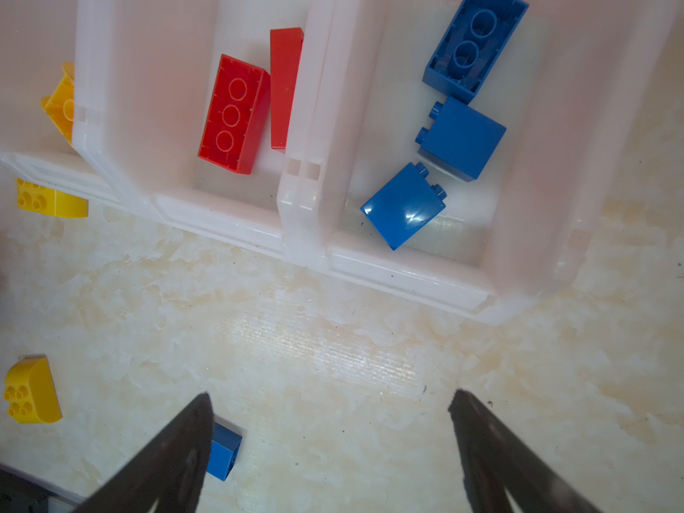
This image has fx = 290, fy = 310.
[request] If someone wants to set a spoon beside the blue lego at x=486, y=20 on the side opposite the gripper, which side, right or left, in the camera's view should they use?
A. left
B. right
[reply] B
[request] Should the gripper head right in the camera's view if it wants to get sideways closer to the blue brick at x=227, y=440?
A. no
B. yes
[reply] A
[request] Which of the two gets the smaller horizontal pixel coordinate, the blue lego at x=486, y=20 or the blue brick at x=227, y=440?
A. the blue lego
B. the blue brick
[reply] B
[request] Would the blue lego at x=486, y=20 lead if the blue lego at x=486, y=20 and the blue brick at x=227, y=440 got reeled in toward the camera together?
A. no
B. yes
[reply] B
[request] Would the lens need a shorter focus distance for the blue brick at x=227, y=440 than for the blue lego at x=486, y=20?
A. yes
B. no
[reply] B
